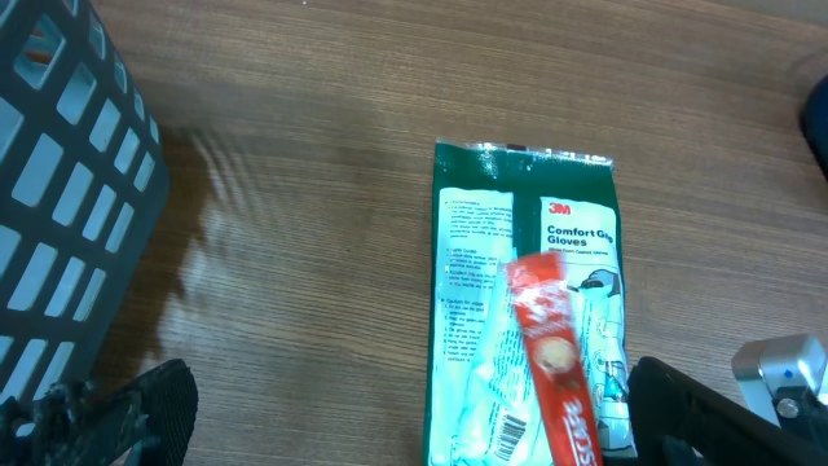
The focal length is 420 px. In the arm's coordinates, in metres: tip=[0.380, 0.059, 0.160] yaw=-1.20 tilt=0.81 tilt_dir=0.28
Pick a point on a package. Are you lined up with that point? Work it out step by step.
Package: pixel (485, 285)
Where the gripper would land if lowered straight down: (386, 385)
Gap right in the picture ≈ 0.060 m
Gap up in the picture ≈ 0.060 m
Picture right, in the arm's axes = (cos(yaw), sin(yaw)) = (cos(-1.20), sin(-1.20)) = (0.362, -0.932)
Picture up, in the arm's axes = (-sin(yaw), cos(yaw)) = (0.932, 0.362)
Move = gap right × picture right + gap up × picture up = 0.060 × (0.362, -0.932) + 0.060 × (0.932, 0.362) = (0.078, -0.034) m
Goal = tip + move = (0.380, 0.059) + (0.078, -0.034) = (0.458, 0.025) m
Distance to move = √(0.078² + (-0.034)²) = 0.085 m
Lined up (within 0.02 m)? 0.085 ≥ 0.02, so no
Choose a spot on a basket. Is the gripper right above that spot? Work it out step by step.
Basket: pixel (65, 194)
Where the gripper would land if lowered straight down: (386, 385)
Gap right in the picture ≈ -0.138 m
Gap up in the picture ≈ 0.071 m
Picture right, in the arm's axes = (cos(yaw), sin(yaw)) = (cos(-1.20), sin(-1.20)) = (0.362, -0.932)
Picture up, in the arm's axes = (-sin(yaw), cos(yaw)) = (0.932, 0.362)
Move = gap right × picture right + gap up × picture up = -0.138 × (0.362, -0.932) + 0.071 × (0.932, 0.362) = (0.016, 0.154) m
Goal = tip + move = (0.380, 0.059) + (0.016, 0.154) = (0.396, 0.213) m
Distance to move = √(0.016² + 0.154²) = 0.155 m
Lined up (within 0.02 m)? 0.155 ≥ 0.02, so no
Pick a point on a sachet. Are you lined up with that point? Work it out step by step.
Sachet: pixel (550, 356)
Where the gripper would land if lowered straight down: (386, 385)
Gap right in the picture ≈ 0.084 m
Gap up in the picture ≈ 0.015 m
Picture right, in the arm's axes = (cos(yaw), sin(yaw)) = (cos(-1.20), sin(-1.20)) = (0.362, -0.932)
Picture up, in the arm's axes = (-sin(yaw), cos(yaw)) = (0.932, 0.362)
Move = gap right × picture right + gap up × picture up = 0.084 × (0.362, -0.932) + 0.015 × (0.932, 0.362) = (0.044, -0.073) m
Goal = tip + move = (0.380, 0.059) + (0.044, -0.073) = (0.424, -0.014) m
Distance to move = √(0.044² + (-0.073)²) = 0.085 m
Lined up (within 0.02 m)? 0.085 ≥ 0.02, so no
